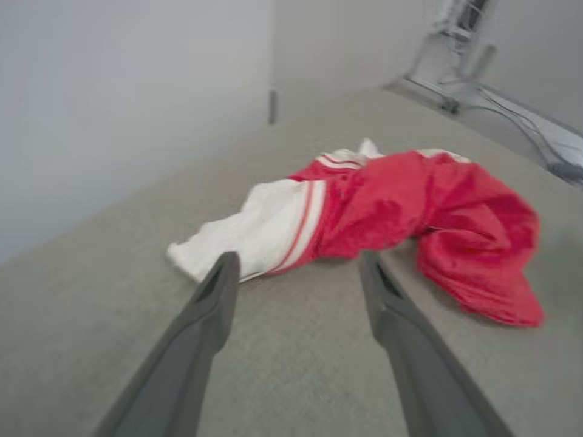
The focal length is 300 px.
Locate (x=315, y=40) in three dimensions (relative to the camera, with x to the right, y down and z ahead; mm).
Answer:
(37, -280, 458)

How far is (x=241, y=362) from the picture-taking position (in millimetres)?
217

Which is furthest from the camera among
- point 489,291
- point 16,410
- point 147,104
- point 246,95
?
point 246,95

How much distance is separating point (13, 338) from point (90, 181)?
0.173m

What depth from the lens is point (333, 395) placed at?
20.5cm

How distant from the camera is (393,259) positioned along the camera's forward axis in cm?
29.3

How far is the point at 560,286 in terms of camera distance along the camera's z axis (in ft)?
0.956

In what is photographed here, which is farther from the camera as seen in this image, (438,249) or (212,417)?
(438,249)

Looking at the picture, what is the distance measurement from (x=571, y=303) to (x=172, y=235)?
15.83 inches

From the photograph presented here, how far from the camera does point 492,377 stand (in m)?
0.221

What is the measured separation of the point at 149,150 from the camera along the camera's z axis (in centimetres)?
36.3

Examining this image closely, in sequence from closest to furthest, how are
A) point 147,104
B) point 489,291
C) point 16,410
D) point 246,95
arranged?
point 16,410 → point 489,291 → point 147,104 → point 246,95

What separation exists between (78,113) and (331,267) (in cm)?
28.6

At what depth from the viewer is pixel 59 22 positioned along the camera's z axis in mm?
242

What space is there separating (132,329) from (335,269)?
172 millimetres

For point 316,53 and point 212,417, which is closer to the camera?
point 212,417

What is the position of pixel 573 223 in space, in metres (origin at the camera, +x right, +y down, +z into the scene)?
(0.373, 0.006, 0.369)

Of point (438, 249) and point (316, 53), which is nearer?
point (438, 249)

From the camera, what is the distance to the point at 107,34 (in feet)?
0.887

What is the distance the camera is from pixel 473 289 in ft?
0.851

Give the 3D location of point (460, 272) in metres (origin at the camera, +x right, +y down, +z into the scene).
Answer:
(0.151, 0.049, 0.262)

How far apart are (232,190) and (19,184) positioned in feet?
0.668

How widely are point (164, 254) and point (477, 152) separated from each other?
1.570 feet
